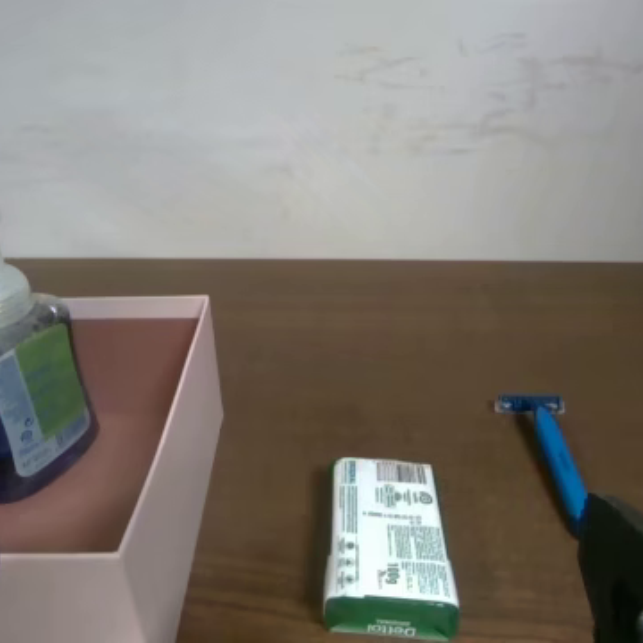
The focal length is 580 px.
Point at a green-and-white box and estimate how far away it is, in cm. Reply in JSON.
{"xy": [390, 581], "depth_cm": 24.8}
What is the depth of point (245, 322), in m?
0.515
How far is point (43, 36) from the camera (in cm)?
55.6
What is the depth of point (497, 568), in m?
0.283
